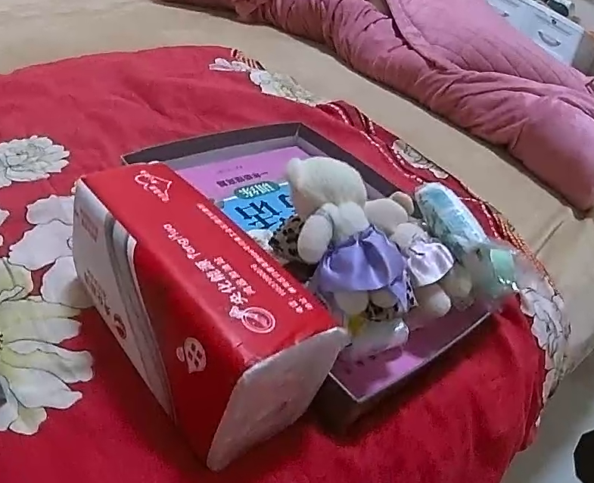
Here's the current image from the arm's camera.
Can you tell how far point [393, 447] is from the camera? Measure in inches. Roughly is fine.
10 inches
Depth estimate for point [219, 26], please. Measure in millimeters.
995 millimeters
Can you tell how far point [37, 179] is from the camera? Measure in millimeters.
403 millimeters
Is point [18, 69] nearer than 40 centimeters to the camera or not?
No
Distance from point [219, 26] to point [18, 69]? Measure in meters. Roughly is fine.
0.51 meters
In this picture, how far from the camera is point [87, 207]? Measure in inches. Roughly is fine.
10 inches
